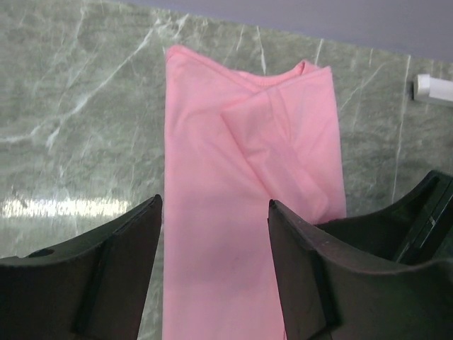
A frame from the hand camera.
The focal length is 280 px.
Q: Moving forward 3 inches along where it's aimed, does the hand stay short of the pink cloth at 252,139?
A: Yes.
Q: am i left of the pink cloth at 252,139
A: Yes.
